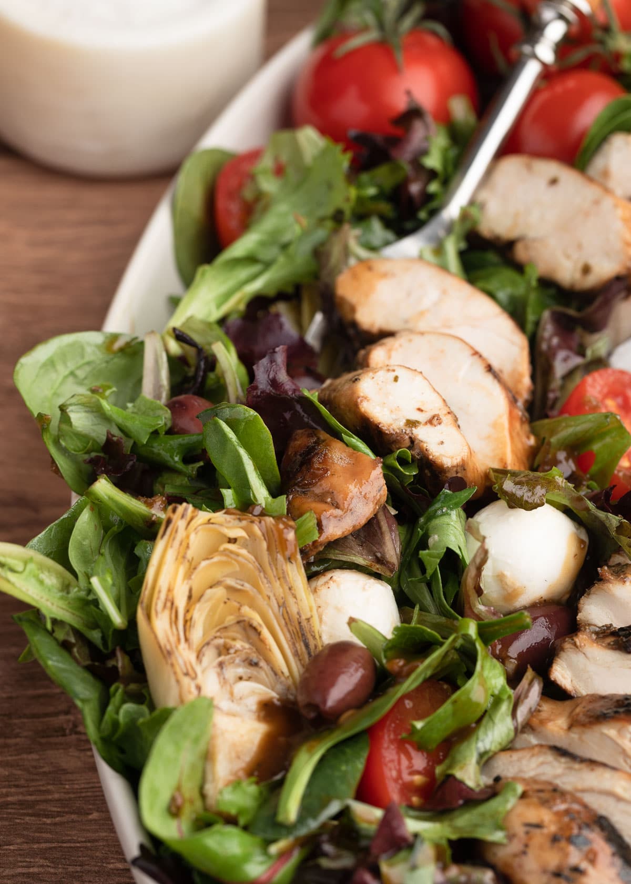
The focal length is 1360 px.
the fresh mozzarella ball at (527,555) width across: 2.3 centimeters
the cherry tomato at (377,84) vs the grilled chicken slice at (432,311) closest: the grilled chicken slice
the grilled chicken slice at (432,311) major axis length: 4.8 centimeters
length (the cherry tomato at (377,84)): 5.0 centimeters
